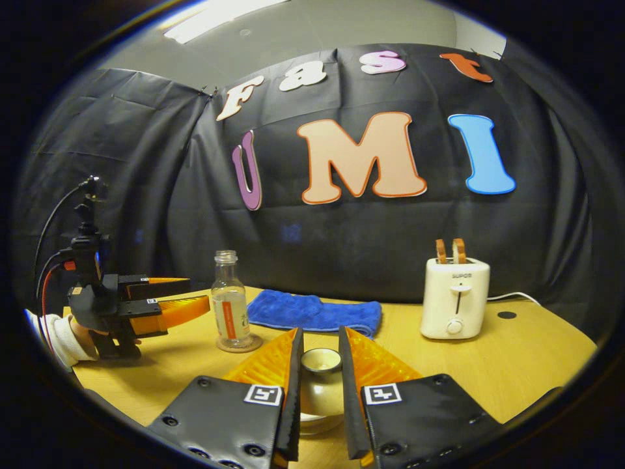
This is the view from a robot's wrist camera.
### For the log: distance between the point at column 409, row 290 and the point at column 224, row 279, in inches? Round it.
Around 20 inches.

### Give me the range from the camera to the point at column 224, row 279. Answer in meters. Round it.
Around 0.33 meters.

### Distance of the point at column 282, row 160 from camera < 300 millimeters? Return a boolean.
False

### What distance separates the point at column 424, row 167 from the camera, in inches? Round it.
Around 21 inches.

